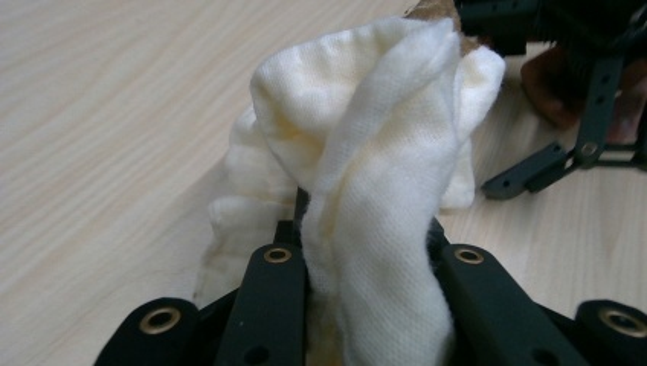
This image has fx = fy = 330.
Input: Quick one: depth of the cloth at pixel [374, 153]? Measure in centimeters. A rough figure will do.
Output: About 7 cm
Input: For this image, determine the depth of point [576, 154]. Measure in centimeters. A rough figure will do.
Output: About 15 cm
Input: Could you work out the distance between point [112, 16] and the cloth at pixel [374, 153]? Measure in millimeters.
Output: About 249 mm
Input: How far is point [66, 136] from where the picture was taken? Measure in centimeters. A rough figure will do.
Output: About 17 cm
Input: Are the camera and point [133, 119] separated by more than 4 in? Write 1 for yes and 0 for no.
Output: 1
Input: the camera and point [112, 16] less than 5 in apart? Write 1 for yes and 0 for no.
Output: 0
